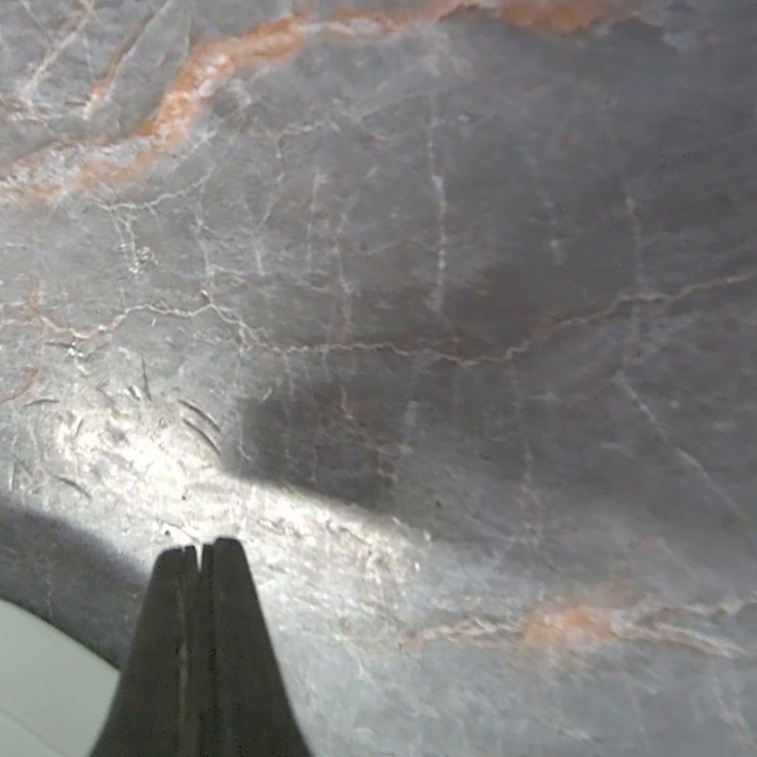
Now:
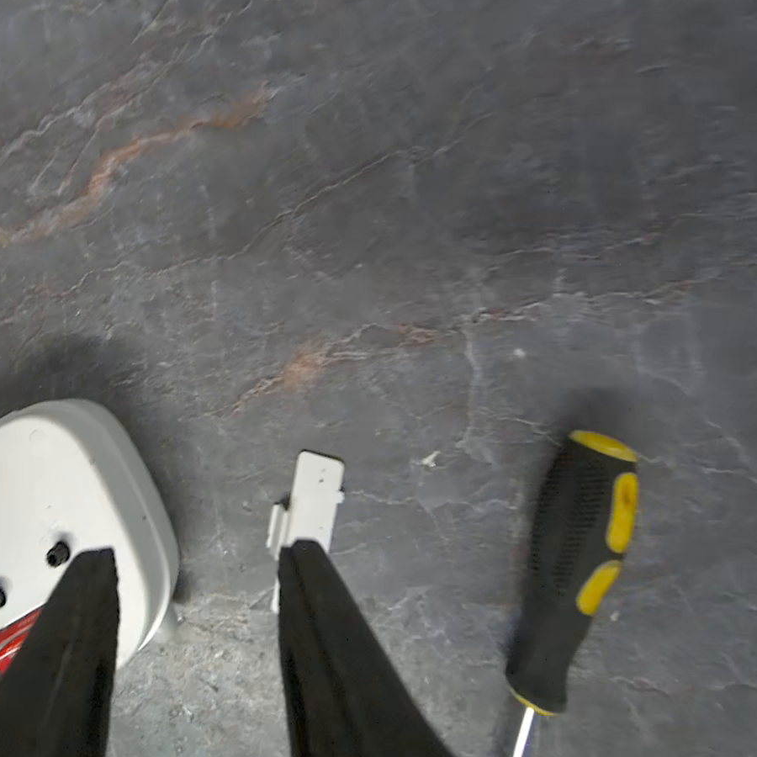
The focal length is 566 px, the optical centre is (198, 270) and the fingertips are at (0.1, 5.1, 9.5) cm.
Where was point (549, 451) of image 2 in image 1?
out of view
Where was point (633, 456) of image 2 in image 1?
out of view
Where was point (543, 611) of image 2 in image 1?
out of view
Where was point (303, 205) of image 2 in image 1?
[699, 292]
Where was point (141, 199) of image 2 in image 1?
[276, 176]
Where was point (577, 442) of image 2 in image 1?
out of view
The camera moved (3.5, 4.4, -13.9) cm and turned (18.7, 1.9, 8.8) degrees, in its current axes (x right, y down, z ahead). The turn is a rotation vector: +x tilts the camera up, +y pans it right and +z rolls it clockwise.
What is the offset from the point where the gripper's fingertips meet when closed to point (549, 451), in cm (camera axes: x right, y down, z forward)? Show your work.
Same point in image 1: out of view, so can't triangulate
Depth by eye ≈ 19.9 cm
Right of the camera ≈ 12.4 cm
Down from the camera ≈ 5.9 cm
From the fingertips = (right, down, depth) - fingertips = (12.4, 5.9, 19.9) - (0.1, 5.1, 9.5) = (12.3, 0.8, 10.4) cm
Between the fingers? no
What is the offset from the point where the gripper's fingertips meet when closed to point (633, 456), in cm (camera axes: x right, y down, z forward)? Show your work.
Same point in image 1: out of view, so can't triangulate
Depth by eye ≈ 17.7 cm
Right of the camera ≈ 13.7 cm
Down from the camera ≈ 5.4 cm
From the fingertips = (right, down, depth) - fingertips = (13.7, 5.4, 17.7) - (0.1, 5.1, 9.5) = (13.6, 0.3, 8.2) cm
Between the fingers? no
